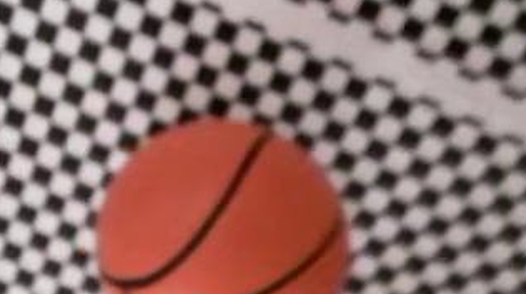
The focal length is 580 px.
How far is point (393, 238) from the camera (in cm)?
17.4
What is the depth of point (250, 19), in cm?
16.4
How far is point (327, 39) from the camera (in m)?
0.16
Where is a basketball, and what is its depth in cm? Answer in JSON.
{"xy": [222, 245], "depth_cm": 11.4}
